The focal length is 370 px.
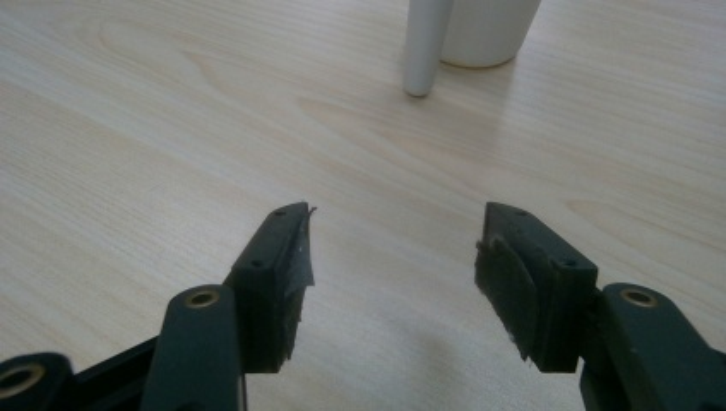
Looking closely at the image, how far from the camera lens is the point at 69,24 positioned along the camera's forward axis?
24.3 centimetres

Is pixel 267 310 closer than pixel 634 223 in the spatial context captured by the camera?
Yes

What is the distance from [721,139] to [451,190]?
0.15 meters

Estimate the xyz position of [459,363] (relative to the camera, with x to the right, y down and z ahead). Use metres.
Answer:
(0.034, 0.056, 0.131)

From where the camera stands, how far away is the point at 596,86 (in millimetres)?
221

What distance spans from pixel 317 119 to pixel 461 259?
0.10 meters

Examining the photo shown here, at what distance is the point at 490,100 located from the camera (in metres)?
0.21

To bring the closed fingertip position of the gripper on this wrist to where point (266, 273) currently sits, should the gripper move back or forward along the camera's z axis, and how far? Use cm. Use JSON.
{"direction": "back", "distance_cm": 4.4}

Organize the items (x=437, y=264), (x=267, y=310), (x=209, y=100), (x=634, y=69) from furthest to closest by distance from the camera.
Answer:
(x=634, y=69) → (x=209, y=100) → (x=437, y=264) → (x=267, y=310)

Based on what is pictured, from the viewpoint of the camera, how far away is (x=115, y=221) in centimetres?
16.0

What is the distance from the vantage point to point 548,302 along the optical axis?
71 millimetres

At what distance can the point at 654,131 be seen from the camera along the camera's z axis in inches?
7.89

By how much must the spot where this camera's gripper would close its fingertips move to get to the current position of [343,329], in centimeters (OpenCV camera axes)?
(-1.6, 3.9, 2.4)

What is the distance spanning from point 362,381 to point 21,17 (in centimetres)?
31.5

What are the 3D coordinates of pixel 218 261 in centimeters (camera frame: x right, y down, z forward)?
(-5.9, 2.3, 15.1)

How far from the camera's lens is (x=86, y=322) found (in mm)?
135

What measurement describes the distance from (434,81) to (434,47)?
23 millimetres

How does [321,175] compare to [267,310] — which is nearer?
[267,310]

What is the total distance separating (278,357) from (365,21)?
241mm

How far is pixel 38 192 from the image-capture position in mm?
167

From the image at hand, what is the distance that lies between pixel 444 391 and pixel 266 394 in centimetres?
6.0

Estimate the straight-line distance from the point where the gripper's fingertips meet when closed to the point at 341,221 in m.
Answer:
0.05

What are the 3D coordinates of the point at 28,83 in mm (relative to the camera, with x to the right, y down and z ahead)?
(-189, -69, 210)

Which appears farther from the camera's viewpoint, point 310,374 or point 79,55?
point 79,55

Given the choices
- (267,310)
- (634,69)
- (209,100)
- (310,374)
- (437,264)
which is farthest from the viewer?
(634,69)

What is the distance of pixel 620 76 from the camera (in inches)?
8.98

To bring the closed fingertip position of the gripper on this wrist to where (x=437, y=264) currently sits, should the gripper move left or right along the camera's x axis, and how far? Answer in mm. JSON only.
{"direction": "right", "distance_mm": 22}
